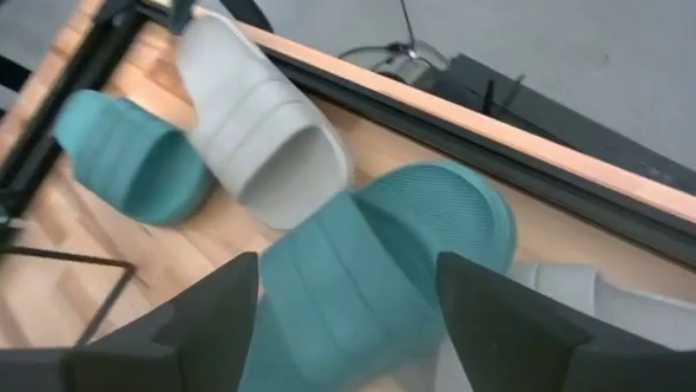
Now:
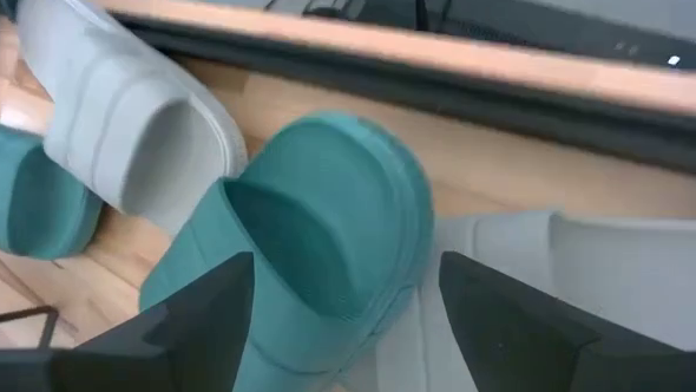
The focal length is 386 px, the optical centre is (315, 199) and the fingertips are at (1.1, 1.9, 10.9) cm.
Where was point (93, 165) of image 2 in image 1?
[229, 158]
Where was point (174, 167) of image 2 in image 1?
[290, 174]
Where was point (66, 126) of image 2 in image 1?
[216, 123]
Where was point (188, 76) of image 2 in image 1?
[317, 109]
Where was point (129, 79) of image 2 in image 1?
[282, 101]
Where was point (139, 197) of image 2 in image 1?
[253, 191]
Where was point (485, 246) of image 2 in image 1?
[544, 283]
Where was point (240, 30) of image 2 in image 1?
[363, 84]
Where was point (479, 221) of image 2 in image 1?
[541, 265]
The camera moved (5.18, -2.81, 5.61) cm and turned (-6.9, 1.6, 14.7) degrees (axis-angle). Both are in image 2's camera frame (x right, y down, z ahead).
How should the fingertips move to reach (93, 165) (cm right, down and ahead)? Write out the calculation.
Match in image 1: (229, 158)
Lens distortion: small
With the camera's turn undone = (229, 158) rotated by (6.9, -1.6, -14.7) degrees = (202, 136)
Disparity in x = 202 − 93 = 109 px
Pixels from centre = 202 − 315 = -113 px
Depth = (focal length × move right − pixels from centre × move ahead) / disparity = (386 × 5.18 − (-113) × 5.61) / 109 = (1999.48 − (-633.93)) / 109 = 2633.41 / 109 = 24.2 cm
Right of the camera = (x − centre x) × depth / focal length = (93 − 315) × 24.2 / 386 = -13.9 cm
Down from the camera = (y − centre y) × depth / focal length = (165 − 199) × 24.2 / 386 = -2.1 cm
Offset = (right, down, depth) − fingertips = (-13.9, -2.1, 24.2) − (1.1, 1.9, 10.9) = (-15.0, -4.0, 13.3) cm
Is that point where the fingertips would close? no
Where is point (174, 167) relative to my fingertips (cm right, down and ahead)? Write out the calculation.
Match in image 1: (290, 174)
Lens distortion: small
With the camera's turn undone = (290, 174) rotated by (6.9, -1.6, -14.7) degrees = (267, 136)
Disparity in x = 267 − 174 = 93 px
Pixels from centre = 267 − 315 = -48 px
Depth = (focal length × move right − pixels from centre × move ahead) / disparity = (386 × 5.18 − (-48) × 5.61) / 93 = (1999.48 − (-269.28)) / 93 = 2268.76 / 93 = 24.4 cm
Right of the camera = (x − centre x) × depth / focal length = (174 − 315) × 24.4 / 386 = -8.9 cm
Down from the camera = (y − centre y) × depth / focal length = (167 − 199) × 24.4 / 386 = -2.0 cm
Offset = (right, down, depth) − fingertips = (-8.9, -2.0, 24.4) − (1.1, 1.9, 10.9) = (-10.0, -3.9, 13.5) cm
Is that point where the fingertips would close? no
